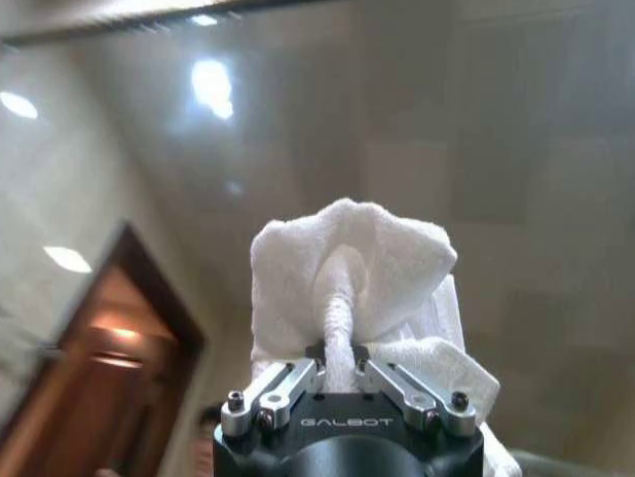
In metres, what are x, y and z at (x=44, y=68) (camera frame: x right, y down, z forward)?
(-0.864, -0.403, 1.056)

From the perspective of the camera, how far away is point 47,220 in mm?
1075

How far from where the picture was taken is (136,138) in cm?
132.6

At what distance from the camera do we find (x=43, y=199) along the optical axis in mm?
1060

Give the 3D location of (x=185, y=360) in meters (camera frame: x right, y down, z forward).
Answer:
(-0.692, 0.478, 1.734)

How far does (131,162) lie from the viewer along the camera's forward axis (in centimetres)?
134.0

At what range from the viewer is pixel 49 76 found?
1068 mm

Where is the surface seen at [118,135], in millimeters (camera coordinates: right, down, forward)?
(-768, -299, 1285)

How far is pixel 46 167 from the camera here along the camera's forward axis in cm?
106.7

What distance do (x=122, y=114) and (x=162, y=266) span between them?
51.0cm

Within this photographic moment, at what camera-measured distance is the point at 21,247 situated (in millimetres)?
1010

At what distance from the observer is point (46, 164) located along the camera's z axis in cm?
106.7

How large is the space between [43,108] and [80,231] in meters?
0.314

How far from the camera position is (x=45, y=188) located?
106.5 cm
